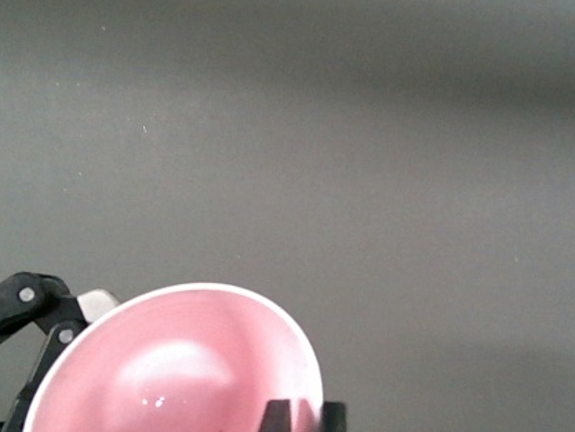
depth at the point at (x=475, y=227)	20.0 in
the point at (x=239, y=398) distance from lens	7.2 in
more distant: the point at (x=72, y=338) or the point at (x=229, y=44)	the point at (x=229, y=44)
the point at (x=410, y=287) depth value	20.4 in
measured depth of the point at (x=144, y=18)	22.0 in
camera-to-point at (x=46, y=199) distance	22.7 in
